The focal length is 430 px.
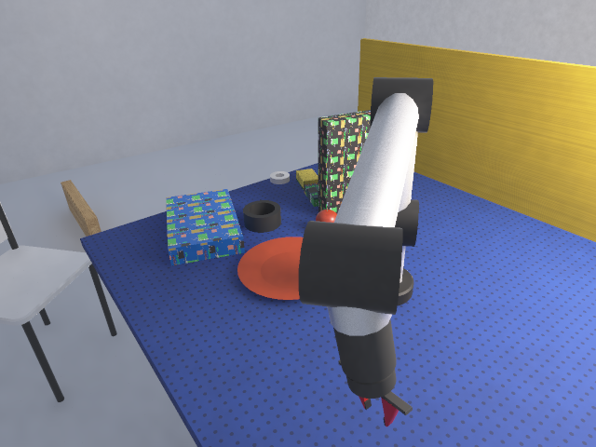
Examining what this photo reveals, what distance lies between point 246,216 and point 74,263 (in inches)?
40.55

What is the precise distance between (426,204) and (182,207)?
2.436ft

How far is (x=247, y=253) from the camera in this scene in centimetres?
109.9

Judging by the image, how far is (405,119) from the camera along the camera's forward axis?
69.5 cm

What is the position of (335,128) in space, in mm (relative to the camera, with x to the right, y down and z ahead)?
(100, -253, 1139)

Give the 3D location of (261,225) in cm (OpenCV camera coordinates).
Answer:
(-10.3, 0.7, 120.6)

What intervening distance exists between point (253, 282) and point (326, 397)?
0.34 meters

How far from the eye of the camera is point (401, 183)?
1.952 feet

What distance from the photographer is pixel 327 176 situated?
119.9 centimetres

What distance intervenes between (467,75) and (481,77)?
4.6 cm

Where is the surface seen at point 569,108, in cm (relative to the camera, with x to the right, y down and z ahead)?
(67.9, -28.8, 107.7)

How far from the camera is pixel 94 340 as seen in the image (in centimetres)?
207.0

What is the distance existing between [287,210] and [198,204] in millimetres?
266

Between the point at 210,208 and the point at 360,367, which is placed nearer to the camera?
the point at 360,367

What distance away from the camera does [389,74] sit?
1.50m

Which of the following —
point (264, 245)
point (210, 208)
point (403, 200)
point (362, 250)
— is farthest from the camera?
point (210, 208)

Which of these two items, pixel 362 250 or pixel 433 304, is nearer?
pixel 362 250

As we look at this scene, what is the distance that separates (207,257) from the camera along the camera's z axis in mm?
1105

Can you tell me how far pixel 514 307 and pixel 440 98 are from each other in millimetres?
732

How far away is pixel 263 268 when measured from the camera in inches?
41.79

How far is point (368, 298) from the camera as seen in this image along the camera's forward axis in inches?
17.78

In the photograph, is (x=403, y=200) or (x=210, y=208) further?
(x=210, y=208)

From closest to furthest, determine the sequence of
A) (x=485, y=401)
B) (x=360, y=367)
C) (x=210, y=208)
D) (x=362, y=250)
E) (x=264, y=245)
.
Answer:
(x=362, y=250), (x=360, y=367), (x=485, y=401), (x=264, y=245), (x=210, y=208)
